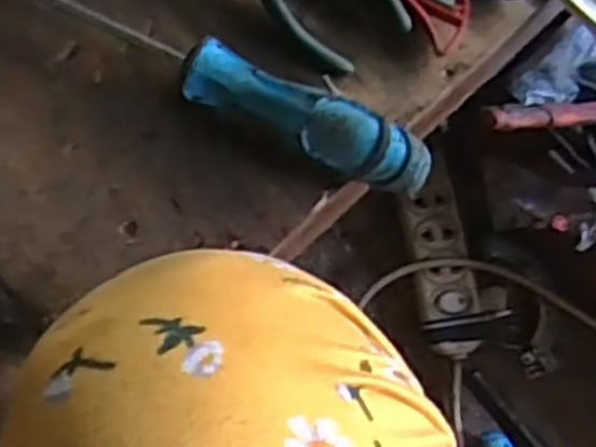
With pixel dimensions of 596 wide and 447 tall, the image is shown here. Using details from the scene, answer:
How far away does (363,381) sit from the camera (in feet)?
0.796

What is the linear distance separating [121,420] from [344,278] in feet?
1.675

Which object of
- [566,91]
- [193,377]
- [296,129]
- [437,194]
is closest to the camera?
[193,377]

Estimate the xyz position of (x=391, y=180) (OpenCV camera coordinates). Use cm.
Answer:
(3.9, -1.8, 35.7)

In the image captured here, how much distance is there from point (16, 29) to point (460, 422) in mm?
459

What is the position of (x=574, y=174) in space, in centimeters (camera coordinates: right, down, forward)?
(18.6, -3.4, 58.7)

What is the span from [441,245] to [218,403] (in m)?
0.482

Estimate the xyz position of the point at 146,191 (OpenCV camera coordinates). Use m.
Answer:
(-0.067, -0.014, 0.372)

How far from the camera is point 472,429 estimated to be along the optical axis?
68.1 centimetres

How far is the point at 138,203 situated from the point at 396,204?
1.197ft

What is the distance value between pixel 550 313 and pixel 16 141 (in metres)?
0.466

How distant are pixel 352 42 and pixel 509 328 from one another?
368 mm

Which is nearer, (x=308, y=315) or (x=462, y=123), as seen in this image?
(x=308, y=315)

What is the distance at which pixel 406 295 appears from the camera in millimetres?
701

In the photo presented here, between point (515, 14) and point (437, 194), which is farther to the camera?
point (437, 194)

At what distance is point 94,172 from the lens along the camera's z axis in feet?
1.216

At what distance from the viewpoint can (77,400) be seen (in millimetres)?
222

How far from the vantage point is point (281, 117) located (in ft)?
1.165

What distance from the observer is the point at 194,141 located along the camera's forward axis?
1.248 feet

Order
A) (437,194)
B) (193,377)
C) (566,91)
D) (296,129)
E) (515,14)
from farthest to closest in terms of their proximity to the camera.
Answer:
(437,194) → (566,91) → (515,14) → (296,129) → (193,377)

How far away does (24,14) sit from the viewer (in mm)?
385

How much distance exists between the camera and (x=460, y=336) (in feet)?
2.260

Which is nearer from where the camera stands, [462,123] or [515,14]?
[515,14]
